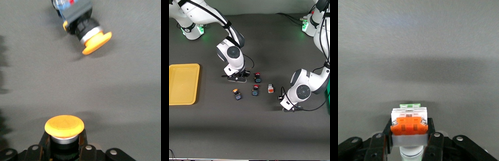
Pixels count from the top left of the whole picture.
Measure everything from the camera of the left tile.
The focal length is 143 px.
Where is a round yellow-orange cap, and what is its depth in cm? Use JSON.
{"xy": [63, 127], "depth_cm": 13.9}
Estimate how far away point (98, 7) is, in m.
0.179
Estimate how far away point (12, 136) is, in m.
0.209
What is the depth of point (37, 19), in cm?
18.2
